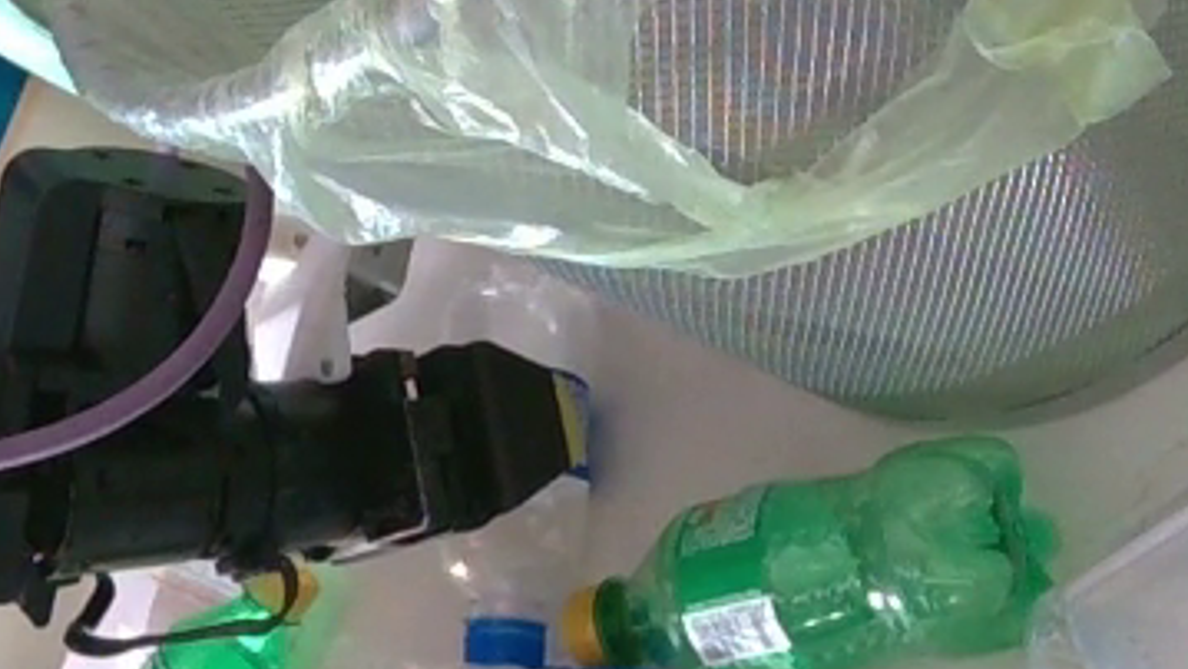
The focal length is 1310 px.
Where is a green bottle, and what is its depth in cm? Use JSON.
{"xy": [795, 581], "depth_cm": 37.7}
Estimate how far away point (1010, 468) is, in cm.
36.5
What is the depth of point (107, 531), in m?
0.360
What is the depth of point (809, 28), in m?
0.230
